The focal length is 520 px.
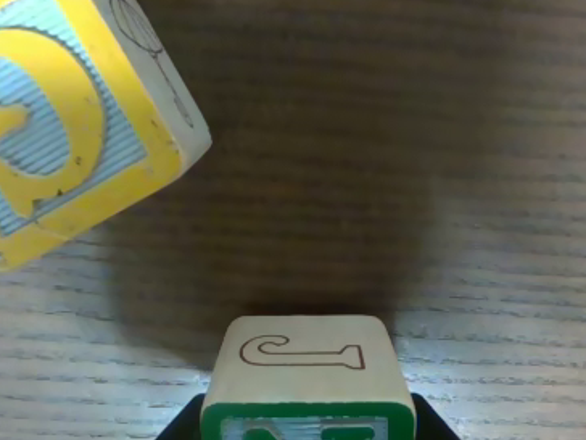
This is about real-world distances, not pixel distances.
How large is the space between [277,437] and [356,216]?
0.143 feet

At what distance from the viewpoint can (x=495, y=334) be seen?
10.6 centimetres

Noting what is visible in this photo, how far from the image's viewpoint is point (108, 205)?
0.067 metres

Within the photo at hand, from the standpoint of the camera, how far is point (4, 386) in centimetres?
10.6

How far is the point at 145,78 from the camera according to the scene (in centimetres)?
6.7

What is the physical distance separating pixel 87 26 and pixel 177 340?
63mm

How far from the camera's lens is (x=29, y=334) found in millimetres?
103

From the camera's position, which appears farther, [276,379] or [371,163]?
[371,163]

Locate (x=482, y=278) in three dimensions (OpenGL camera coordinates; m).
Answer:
(0.038, -0.012, -0.103)

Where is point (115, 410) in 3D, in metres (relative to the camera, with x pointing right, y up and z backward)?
(-0.037, -0.040, -0.108)

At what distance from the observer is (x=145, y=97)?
0.064m

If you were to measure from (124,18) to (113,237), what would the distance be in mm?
42

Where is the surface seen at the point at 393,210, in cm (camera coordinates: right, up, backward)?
(1.9, 0.2, -9.9)

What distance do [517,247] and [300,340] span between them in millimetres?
47

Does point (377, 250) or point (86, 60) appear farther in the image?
point (377, 250)

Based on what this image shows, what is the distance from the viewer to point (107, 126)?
64mm

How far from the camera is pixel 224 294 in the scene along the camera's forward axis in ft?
0.335

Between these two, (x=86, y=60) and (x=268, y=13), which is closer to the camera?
(x=86, y=60)

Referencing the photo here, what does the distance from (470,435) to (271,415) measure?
62 millimetres

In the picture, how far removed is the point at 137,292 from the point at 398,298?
51mm

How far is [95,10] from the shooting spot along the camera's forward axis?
0.061 m
